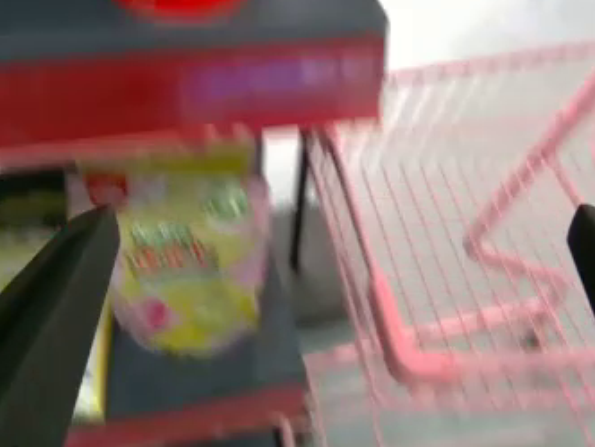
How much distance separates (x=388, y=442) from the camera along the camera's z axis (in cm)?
106.5

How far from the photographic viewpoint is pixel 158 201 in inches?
20.02

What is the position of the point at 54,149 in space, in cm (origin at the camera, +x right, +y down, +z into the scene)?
(-10.6, -3.2, 25.7)

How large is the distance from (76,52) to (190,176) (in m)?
0.267

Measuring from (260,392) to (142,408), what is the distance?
120 millimetres

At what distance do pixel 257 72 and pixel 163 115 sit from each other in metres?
0.046

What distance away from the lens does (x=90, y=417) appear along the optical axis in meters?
0.559

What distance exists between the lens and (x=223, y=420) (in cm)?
61.2

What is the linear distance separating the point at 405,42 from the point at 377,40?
1.741 m

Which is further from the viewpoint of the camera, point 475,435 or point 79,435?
point 475,435

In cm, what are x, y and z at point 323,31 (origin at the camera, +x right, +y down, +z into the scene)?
(1.2, -8.8, 27.3)

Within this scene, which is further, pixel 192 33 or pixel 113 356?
pixel 113 356

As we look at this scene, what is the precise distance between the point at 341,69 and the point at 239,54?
0.164 ft

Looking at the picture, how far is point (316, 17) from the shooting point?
27.5 centimetres

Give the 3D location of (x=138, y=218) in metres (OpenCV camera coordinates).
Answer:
(-0.138, -0.004, 0.510)

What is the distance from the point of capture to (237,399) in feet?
1.965

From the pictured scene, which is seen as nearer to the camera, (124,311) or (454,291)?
(124,311)

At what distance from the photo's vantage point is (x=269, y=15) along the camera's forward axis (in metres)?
0.271

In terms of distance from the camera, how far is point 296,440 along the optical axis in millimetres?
1006

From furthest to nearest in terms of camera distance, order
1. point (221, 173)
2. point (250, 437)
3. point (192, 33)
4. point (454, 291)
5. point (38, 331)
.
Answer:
point (454, 291) → point (250, 437) → point (221, 173) → point (192, 33) → point (38, 331)

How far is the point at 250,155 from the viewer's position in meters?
0.571

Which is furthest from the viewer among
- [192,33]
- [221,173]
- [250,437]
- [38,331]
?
[250,437]

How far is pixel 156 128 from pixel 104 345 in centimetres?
39.0
